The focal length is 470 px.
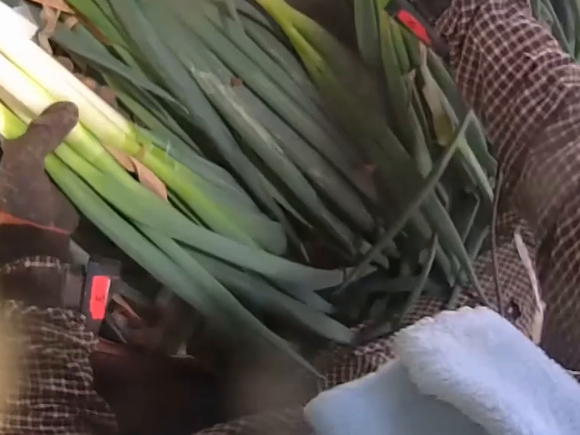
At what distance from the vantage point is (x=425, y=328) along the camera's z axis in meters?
0.226

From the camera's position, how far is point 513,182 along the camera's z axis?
1.091 ft

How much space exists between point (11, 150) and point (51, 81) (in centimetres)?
6.3

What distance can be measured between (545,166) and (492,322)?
11.8cm

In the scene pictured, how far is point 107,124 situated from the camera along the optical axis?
0.354m

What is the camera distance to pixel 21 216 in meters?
0.315

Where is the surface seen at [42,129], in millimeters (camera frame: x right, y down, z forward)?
(-177, -61, 303)

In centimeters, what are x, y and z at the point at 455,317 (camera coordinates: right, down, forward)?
(8.5, 5.2, 22.7)

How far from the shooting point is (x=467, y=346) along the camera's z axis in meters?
0.204

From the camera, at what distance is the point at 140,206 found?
0.381m

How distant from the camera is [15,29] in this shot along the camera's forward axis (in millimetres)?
287

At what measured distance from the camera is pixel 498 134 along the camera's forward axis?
331mm

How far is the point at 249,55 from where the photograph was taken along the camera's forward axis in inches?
18.10

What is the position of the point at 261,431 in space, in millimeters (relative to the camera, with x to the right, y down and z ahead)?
(-15, 172, 353)
